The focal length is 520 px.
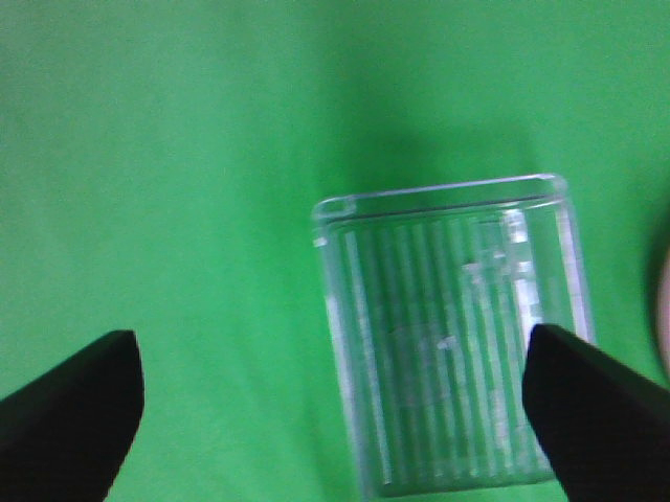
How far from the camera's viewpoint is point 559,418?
10.6cm

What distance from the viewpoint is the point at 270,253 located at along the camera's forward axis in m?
0.321

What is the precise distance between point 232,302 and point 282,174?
8.6 cm

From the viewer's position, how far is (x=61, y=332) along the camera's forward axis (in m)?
0.323

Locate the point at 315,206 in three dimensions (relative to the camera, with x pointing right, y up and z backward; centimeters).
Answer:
(-1.1, 1.3, -31.9)

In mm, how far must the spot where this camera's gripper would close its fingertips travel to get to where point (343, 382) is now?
213

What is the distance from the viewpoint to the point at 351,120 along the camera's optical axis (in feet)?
1.040

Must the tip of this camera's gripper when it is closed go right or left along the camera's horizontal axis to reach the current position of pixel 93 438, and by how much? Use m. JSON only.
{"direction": "left", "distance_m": 0.045}

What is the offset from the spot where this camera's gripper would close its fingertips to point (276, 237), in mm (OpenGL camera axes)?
(-35, 26, -199)

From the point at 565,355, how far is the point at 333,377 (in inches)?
9.27

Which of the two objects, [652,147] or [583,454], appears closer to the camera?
[583,454]

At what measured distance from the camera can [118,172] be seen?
31.9 centimetres

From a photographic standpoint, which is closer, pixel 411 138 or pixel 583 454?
pixel 583 454

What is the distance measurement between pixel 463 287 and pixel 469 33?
0.506ft

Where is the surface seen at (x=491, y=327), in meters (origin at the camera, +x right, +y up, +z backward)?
(0.098, -0.062, -0.321)

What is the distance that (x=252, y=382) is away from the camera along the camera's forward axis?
0.324m

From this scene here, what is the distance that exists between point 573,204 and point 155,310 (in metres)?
0.265

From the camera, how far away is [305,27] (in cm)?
31.5

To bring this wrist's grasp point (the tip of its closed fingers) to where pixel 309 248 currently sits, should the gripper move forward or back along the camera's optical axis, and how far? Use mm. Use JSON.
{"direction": "forward", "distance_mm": 200}

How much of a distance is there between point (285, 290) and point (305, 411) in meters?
0.077

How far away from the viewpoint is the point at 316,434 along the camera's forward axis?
1.068ft

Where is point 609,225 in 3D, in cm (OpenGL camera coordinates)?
(16.9, 0.2, -31.8)

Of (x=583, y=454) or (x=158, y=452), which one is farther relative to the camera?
(x=158, y=452)

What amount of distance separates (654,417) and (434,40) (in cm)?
27.6

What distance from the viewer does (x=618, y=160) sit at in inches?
12.47
